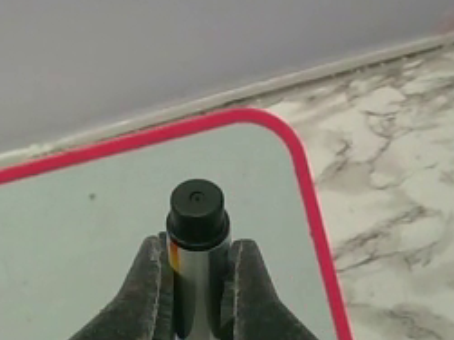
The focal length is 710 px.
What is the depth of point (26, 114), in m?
0.730
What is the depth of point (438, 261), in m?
0.507
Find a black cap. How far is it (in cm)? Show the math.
Position in the image: (196, 221)
Endpoints: (198, 179), (198, 248)
Apparent size = 248 − 179 = 69 px
Actual size ≈ 1.1 cm
Depth = focal length × actual size / apparent size = 710 × 1.1 / 69 = 11.3 cm
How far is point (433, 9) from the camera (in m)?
0.698
